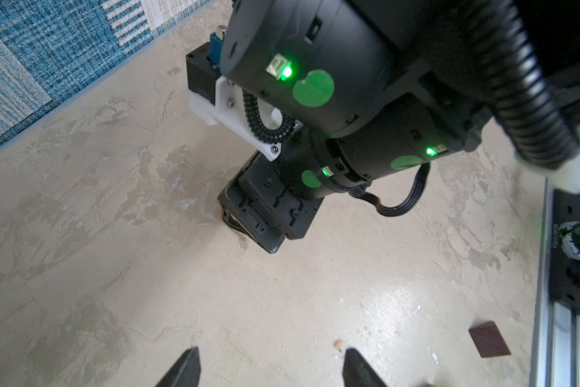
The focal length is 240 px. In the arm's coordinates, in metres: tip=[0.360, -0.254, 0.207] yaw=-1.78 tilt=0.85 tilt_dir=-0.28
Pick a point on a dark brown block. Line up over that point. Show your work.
Dark brown block: pixel (489, 341)
Going straight down, the gripper lands at: (257, 316)
Offset right in the image ≈ 0.278 m
Offset up in the image ≈ -0.030 m
Image right, in the arm's axes = (cos(yaw), sin(yaw)) = (cos(-1.78), sin(-1.78)) = (-0.208, -0.978)
Image up, in the arm's axes = (-sin(yaw), cos(yaw)) = (0.978, -0.208)
Move = offset right × image right + offset up × image up = 0.278 × (-0.208, -0.978) + (-0.030) × (0.978, -0.208) = (-0.087, -0.266) m
Target = tip + move = (0.360, -0.254) + (-0.087, -0.266) = (0.273, -0.520) m
Distance to move = √((-0.087)² + (-0.266)²) = 0.280 m
Lined up already (within 0.02 m)? 0.280 ≥ 0.02, so no
